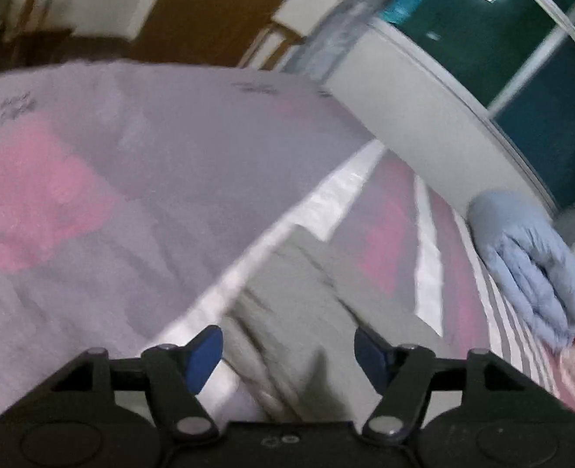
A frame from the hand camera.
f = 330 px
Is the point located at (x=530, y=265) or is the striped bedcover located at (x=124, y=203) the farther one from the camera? The farther one is the point located at (x=530, y=265).
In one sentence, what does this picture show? A crumpled grey cloth lies on a striped fabric surface, with the black fingers of a gripper at the bottom of the view.
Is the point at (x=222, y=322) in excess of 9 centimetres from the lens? Yes.
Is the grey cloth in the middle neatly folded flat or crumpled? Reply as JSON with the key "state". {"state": "crumpled"}
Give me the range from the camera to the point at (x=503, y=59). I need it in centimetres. 132.0 centimetres, roughly.
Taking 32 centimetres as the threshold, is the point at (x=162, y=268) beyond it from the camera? No.
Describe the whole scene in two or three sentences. A rumpled grey cloth rests on a broad fabric surface with mauve, pink and white stripes. Two black gripper fingers reach in from the bottom edge, one on each side of the cloth's lower part. A bunched pale blue fabric lies at the right, and the background is blurry, with something brown at the top left and bright patches at the top right.
